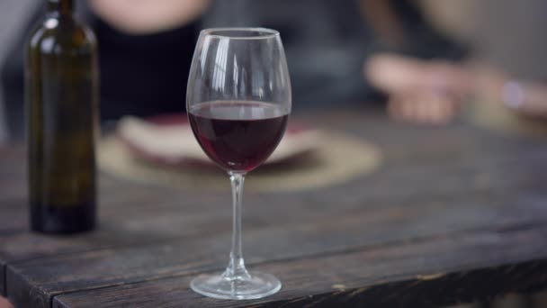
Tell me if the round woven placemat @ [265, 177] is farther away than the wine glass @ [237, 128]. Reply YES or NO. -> YES
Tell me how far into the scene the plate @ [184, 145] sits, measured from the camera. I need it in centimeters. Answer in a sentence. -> Along the camera's viewing axis, the plate @ [184, 145] is 145.0 cm out.
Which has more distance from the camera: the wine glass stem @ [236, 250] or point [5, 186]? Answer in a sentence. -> Between point [5, 186] and the wine glass stem @ [236, 250], the more distant from the lens is point [5, 186].
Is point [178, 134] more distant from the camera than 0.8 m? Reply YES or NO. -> YES
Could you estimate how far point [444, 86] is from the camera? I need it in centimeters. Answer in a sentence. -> Point [444, 86] has a depth from the camera of 197.8 cm.
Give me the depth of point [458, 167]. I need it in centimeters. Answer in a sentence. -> Measured from the camera, point [458, 167] is 144.1 cm away.
